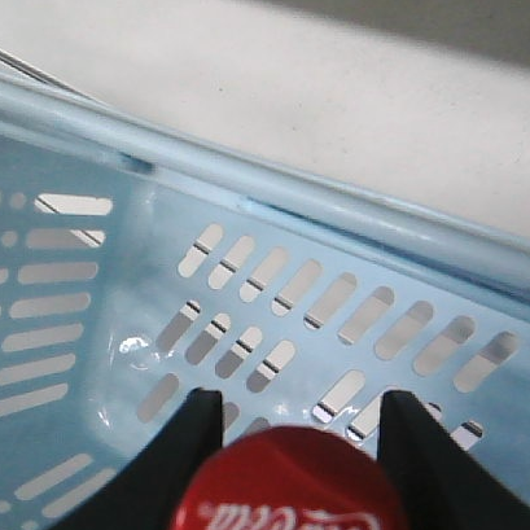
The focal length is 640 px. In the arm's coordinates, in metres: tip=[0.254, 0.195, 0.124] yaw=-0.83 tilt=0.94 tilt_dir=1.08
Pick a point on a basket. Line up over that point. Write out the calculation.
Basket: at (93, 265)
Where the gripper would land: (307, 439)
Error right in the picture ≈ -0.168 m
Error up in the picture ≈ 0.133 m
Picture right, in the arm's axes = (cos(yaw), sin(yaw)) = (cos(-0.83), sin(-0.83)) = (0.675, -0.738)
Picture up, in the arm's axes = (-sin(yaw), cos(yaw)) = (0.738, 0.675)
Move = error right × picture right + error up × picture up = -0.168 × (0.675, -0.738) + 0.133 × (0.738, 0.675) = (-0.015, 0.214) m
Goal = tip + move = (0.254, 0.195) + (-0.015, 0.214) = (0.239, 0.409) m
Distance to move = √((-0.015)² + 0.214²) = 0.215 m
Lined up already (within 0.02 m)? 0.215 ≥ 0.02, so no
